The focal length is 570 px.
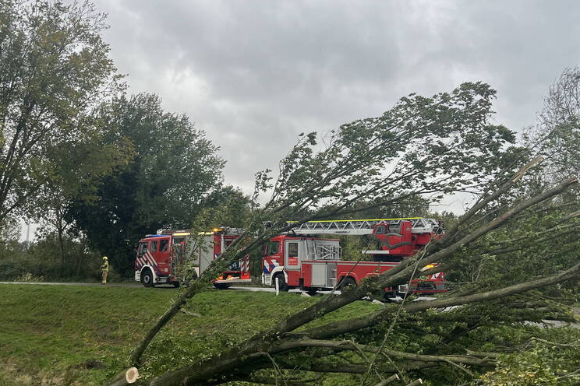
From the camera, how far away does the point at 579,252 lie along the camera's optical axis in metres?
6.64

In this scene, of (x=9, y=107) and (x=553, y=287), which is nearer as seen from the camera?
(x=553, y=287)

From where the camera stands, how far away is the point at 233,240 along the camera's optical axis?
292 inches

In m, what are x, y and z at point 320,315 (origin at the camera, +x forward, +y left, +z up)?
(6.63, -0.35, -1.43)

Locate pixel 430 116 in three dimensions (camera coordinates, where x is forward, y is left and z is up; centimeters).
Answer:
(669, -166, 91)

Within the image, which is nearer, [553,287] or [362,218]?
[553,287]

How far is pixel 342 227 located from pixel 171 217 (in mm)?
13210

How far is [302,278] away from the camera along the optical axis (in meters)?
17.6

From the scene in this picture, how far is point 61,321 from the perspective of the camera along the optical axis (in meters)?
18.2

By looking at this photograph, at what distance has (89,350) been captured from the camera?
14.0m

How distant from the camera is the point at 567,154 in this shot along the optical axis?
669cm

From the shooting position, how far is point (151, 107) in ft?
100

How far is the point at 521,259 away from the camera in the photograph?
21.0 feet

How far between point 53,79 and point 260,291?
354 inches

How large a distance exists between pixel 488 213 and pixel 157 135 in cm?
2552

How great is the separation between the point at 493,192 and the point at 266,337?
309cm

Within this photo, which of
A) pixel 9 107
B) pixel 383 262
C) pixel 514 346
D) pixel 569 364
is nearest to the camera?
pixel 569 364

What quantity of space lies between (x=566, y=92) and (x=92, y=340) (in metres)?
19.4

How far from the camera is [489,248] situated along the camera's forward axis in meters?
6.34

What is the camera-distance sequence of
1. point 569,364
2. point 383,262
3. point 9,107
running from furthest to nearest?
point 9,107, point 383,262, point 569,364

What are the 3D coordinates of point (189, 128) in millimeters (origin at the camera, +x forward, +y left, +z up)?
(32310, 5775, 3722)

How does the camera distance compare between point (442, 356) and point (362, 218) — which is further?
point (362, 218)

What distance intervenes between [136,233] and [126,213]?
3.80 ft
